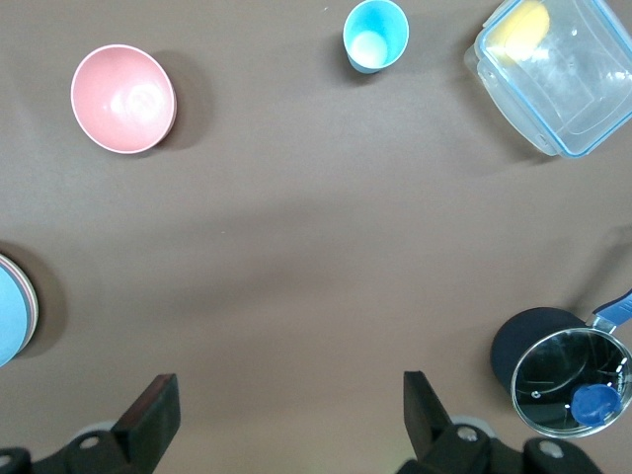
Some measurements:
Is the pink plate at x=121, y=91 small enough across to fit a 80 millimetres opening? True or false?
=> false
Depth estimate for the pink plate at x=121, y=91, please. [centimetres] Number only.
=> 53.8
